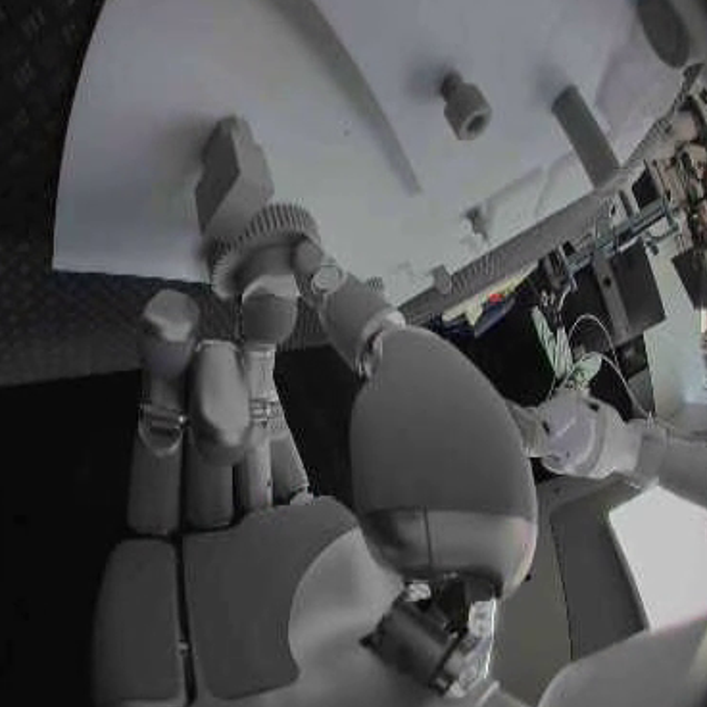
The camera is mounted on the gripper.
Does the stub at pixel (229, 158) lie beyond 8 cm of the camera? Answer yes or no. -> No
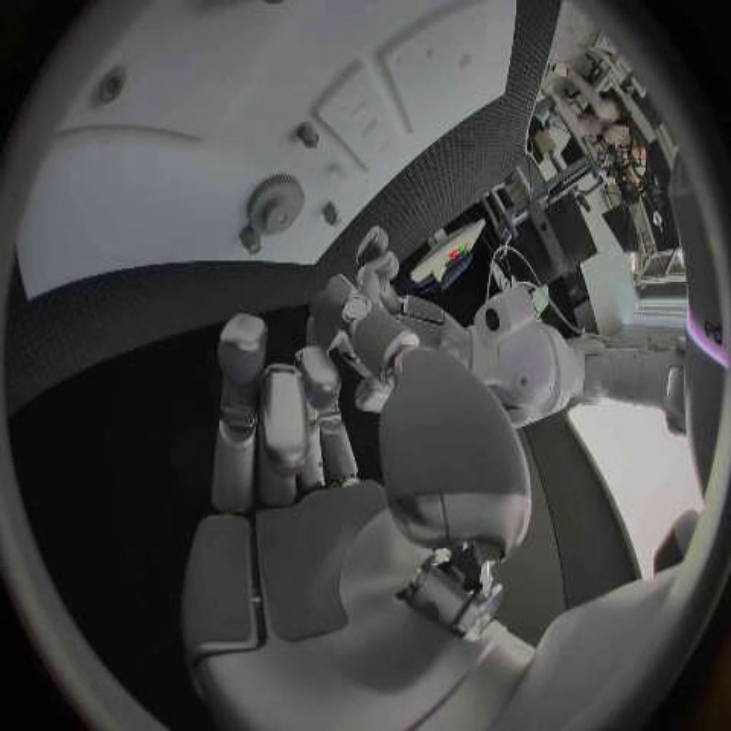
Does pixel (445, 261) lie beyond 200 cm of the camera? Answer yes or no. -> No
